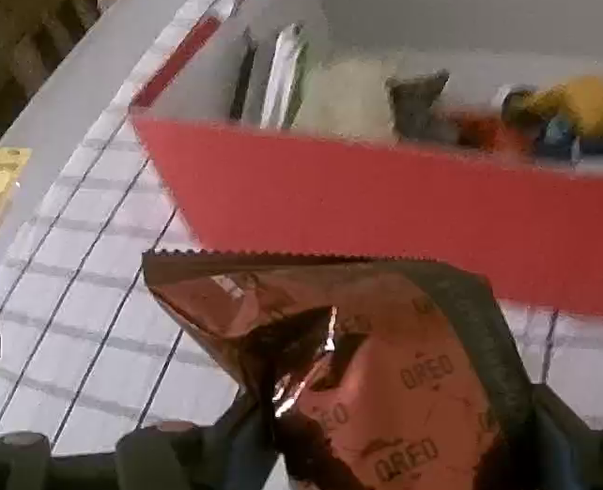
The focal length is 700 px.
[INFO] sensor-to-point (85, 111) distance: 556 mm
[INFO] point (358, 345) depth: 117 mm
[INFO] estimated 3D distance, point (435, 394) to point (116, 386): 280 mm
[INFO] point (599, 324) z distance from camera: 301 mm
[INFO] spatial distance point (269, 85) to point (82, 443): 213 mm
[INFO] camera depth of point (82, 443): 343 mm
[INFO] proximity winner point (435, 394) vs point (116, 386): point (435, 394)
[INFO] point (269, 85) distance from viewpoint: 372 mm
